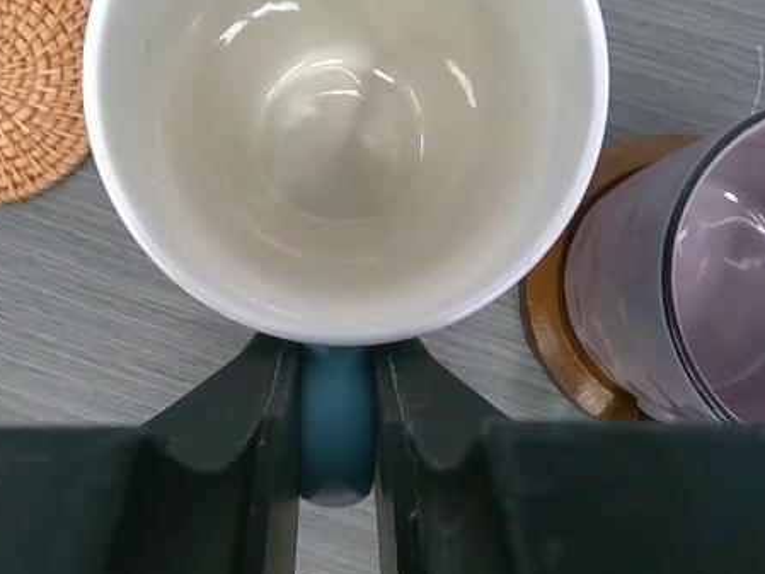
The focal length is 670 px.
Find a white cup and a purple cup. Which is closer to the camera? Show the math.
White cup: at (442, 24), depth ≈ 13.2 cm
Purple cup: at (733, 276), depth ≈ 23.3 cm
Comparison: 13.2 < 23.3
Answer: white cup
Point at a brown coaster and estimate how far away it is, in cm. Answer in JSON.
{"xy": [569, 367], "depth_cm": 23.3}
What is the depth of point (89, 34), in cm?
10.2
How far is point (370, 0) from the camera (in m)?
0.136
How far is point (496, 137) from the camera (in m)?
0.127
